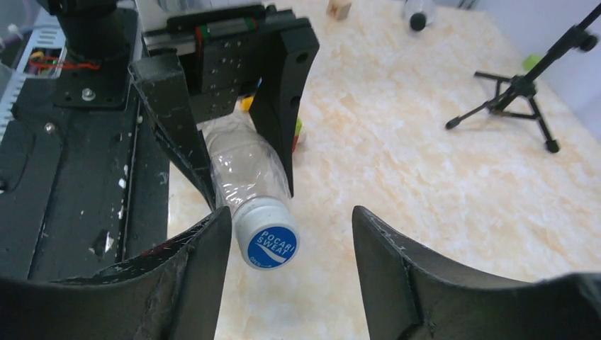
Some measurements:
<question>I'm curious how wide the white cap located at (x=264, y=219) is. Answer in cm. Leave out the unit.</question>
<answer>2.8</answer>
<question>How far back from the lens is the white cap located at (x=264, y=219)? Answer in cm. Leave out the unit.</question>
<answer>14.5</answer>
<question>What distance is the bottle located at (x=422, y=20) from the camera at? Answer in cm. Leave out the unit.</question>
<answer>57.2</answer>
